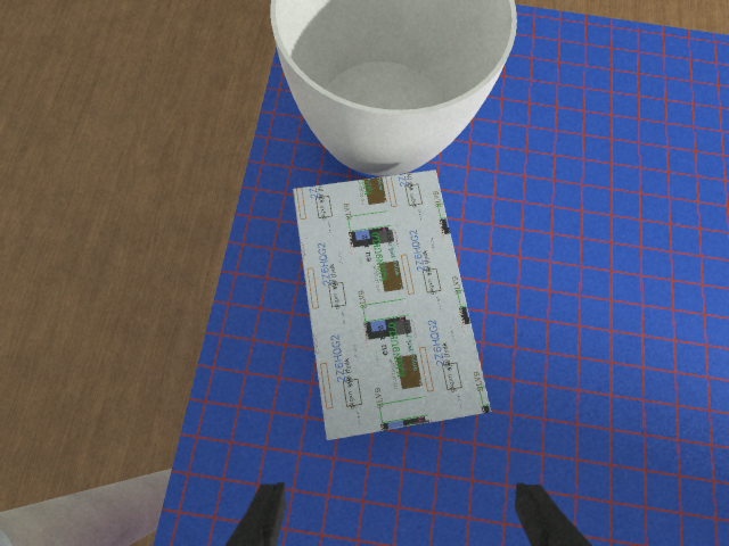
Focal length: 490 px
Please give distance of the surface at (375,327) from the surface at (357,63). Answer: 14 inches.
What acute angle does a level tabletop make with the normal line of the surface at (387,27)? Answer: 16 degrees.
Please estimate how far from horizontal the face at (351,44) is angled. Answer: 73 degrees.
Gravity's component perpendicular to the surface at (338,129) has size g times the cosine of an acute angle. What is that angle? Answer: 84 degrees.
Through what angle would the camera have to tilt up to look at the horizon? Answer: 73 degrees.
